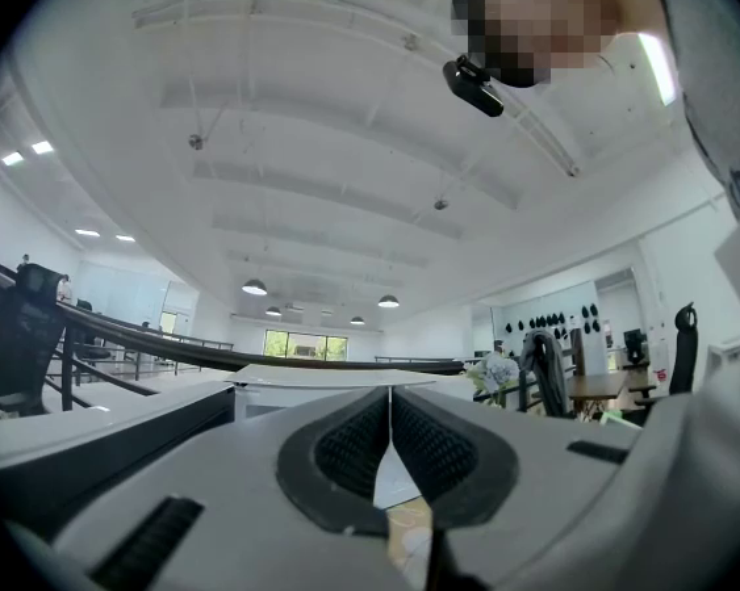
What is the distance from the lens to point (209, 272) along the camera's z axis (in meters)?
4.51

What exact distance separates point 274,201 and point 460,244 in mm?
4104

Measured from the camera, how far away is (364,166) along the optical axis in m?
2.70

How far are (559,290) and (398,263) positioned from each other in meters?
4.06

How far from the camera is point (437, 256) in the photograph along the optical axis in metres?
4.91

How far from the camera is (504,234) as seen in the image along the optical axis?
3.15 m

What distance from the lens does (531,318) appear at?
4145 mm

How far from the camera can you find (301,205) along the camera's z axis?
3519 mm

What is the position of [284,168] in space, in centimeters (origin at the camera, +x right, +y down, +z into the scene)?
(-142.3, -203.9, 276.0)

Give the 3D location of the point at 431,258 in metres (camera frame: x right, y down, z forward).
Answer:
(1.629, -0.991, 5.000)

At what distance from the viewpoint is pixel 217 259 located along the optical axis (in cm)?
458.4

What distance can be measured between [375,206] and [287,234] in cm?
213.5

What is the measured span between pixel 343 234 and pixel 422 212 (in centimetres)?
180.1

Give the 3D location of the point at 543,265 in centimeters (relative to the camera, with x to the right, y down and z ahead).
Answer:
(270.2, -44.4, 241.7)

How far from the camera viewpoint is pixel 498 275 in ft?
10.54

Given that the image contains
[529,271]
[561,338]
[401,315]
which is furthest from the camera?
[401,315]

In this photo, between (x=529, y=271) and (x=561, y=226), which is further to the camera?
(x=529, y=271)

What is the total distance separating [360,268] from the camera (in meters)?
5.44

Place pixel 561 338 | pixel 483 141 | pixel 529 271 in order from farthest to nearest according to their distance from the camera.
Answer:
1. pixel 561 338
2. pixel 529 271
3. pixel 483 141

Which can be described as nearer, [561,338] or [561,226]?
[561,226]

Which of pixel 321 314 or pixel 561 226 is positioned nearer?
pixel 561 226

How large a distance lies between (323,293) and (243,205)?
355.5cm

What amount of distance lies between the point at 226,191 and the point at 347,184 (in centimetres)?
233.5
